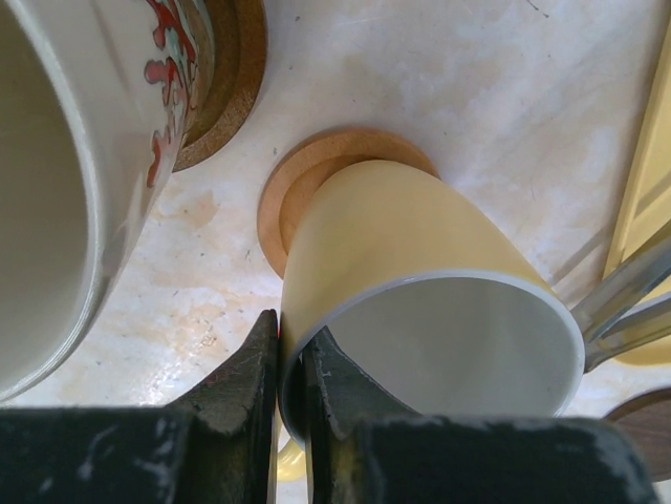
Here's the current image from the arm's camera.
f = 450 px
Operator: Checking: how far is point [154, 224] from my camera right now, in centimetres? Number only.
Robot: 21.5
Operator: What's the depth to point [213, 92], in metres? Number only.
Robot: 0.178
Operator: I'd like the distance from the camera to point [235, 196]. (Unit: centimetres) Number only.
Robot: 21.1
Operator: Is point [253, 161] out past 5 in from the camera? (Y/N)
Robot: Y
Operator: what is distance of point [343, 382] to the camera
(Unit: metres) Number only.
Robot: 0.087
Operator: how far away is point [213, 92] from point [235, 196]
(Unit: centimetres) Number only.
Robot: 5.0
